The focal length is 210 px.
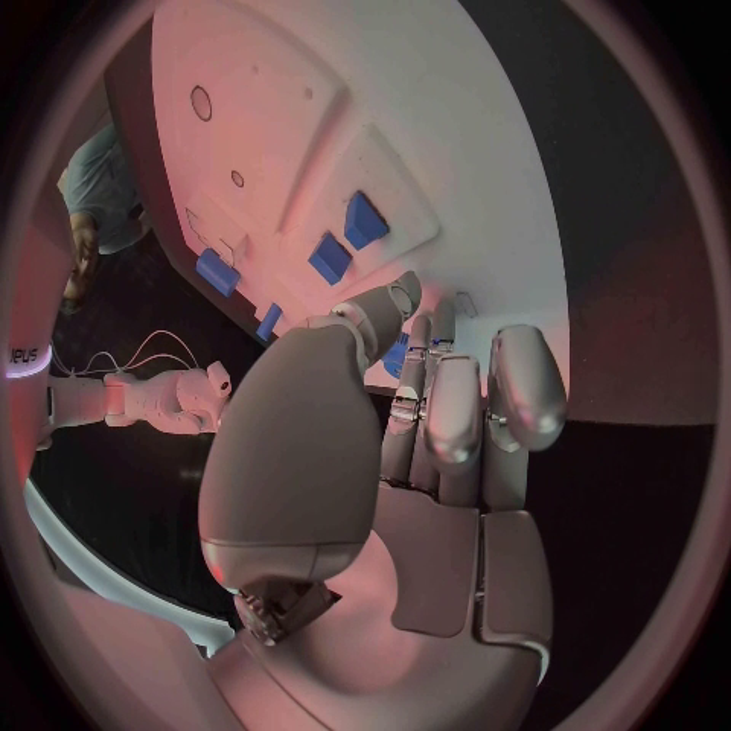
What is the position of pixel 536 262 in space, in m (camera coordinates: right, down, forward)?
(0.081, -0.039, 0.074)

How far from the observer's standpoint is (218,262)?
22.4 cm

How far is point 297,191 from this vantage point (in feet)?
0.344

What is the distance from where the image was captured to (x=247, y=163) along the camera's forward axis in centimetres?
9.2

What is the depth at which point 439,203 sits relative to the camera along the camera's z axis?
0.080 m

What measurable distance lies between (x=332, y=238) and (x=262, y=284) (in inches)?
6.73

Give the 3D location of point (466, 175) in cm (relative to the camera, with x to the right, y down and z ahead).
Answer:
(4.0, -6.2, 6.4)

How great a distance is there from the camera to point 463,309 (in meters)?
0.125

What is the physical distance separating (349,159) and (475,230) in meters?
0.064

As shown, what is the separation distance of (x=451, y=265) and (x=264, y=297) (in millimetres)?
233

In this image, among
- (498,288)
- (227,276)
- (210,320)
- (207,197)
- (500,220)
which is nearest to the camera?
(500,220)

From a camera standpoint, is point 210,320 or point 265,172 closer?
point 265,172

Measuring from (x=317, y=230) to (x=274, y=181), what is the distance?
38mm

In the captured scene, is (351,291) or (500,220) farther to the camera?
(351,291)

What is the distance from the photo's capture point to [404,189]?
0.252ft

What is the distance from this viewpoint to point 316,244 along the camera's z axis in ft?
0.440

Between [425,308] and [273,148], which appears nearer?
[273,148]

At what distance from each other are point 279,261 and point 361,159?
13.9 centimetres

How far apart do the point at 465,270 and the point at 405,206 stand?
4.4 cm

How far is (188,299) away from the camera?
52.6 centimetres

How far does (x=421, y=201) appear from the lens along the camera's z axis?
0.081 meters

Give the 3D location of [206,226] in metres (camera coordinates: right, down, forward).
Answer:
(-0.159, -0.110, 0.148)

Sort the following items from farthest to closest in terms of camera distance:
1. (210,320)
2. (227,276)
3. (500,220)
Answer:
(210,320) → (227,276) → (500,220)
